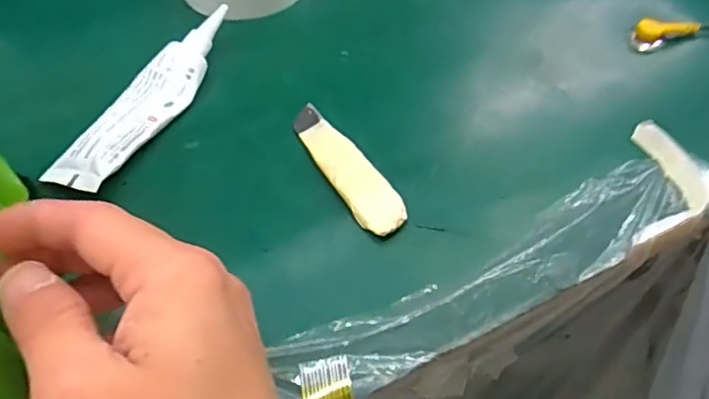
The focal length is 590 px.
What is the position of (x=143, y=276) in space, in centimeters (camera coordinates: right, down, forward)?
(-6.3, 2.3, 18.1)

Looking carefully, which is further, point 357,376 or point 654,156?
point 654,156

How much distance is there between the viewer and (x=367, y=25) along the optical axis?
1.989ft

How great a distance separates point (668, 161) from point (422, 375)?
0.572 feet

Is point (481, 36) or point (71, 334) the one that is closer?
point (71, 334)

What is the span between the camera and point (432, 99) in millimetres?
593

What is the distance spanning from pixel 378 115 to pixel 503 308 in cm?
38.9

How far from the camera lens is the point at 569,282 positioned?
258mm

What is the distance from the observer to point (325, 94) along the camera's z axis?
62.1cm

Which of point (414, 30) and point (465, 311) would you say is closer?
point (465, 311)

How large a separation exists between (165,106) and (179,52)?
0.037 meters

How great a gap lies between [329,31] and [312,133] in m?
0.315

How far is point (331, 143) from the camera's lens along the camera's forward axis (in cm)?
32.2

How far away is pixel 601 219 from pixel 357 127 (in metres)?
0.378

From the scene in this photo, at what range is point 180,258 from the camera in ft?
0.600

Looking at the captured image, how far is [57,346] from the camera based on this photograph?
0.571ft

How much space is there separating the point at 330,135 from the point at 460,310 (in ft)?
0.420

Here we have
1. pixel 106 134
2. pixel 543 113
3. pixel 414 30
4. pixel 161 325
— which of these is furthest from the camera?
pixel 414 30

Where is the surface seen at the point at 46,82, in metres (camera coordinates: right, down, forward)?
(-0.263, -0.100, 0.524)

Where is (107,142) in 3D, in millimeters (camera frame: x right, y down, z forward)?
(-128, -30, 316)

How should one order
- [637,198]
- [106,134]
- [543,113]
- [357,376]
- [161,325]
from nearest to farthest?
[161,325] → [357,376] → [637,198] → [106,134] → [543,113]

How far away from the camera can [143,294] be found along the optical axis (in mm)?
178

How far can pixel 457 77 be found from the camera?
58.0 cm
